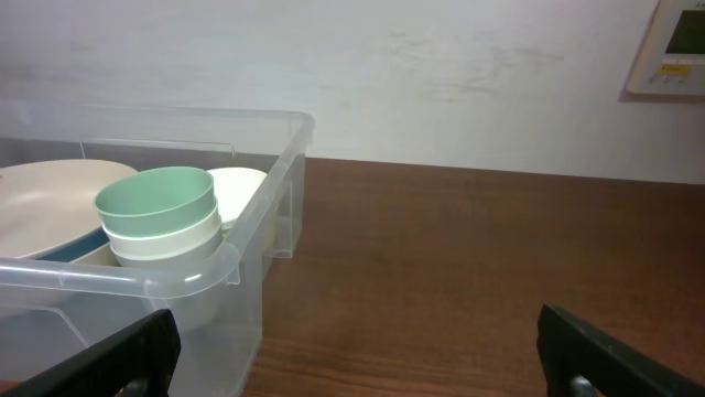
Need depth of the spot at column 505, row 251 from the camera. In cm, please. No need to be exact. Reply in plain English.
The spot at column 505, row 251 sits 41 centimeters from the camera.
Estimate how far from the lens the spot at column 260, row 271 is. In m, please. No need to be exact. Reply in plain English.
Along the camera's viewing axis, the spot at column 260, row 271 is 0.26 meters out.
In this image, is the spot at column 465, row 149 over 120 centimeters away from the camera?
no
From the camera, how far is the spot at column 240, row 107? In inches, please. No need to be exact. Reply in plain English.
Relative to the camera, the spot at column 240, row 107 sits at a depth of 24 inches.
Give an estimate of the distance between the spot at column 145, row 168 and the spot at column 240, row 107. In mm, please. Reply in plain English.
A string stretched from the spot at column 145, row 168 to the spot at column 240, row 107 would measure 220 millimeters.
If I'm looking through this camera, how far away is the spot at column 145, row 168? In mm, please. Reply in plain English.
The distance between the lens and the spot at column 145, row 168 is 439 millimeters.
